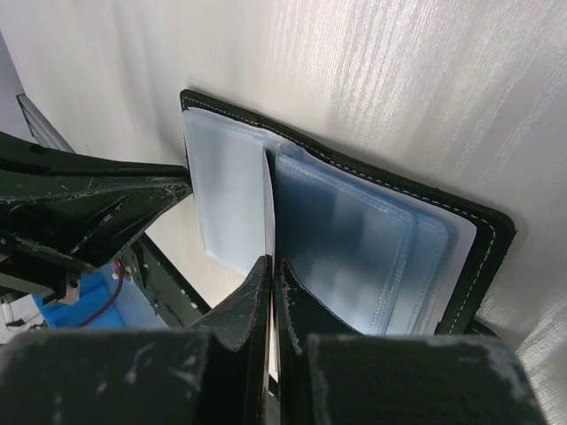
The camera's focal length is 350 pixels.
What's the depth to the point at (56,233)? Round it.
approximately 19 cm
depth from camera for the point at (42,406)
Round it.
approximately 3 cm
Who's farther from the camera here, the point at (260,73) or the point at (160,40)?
the point at (160,40)
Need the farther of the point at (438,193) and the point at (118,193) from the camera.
the point at (118,193)
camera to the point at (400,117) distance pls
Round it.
approximately 10 cm
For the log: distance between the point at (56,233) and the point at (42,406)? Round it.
approximately 20 cm
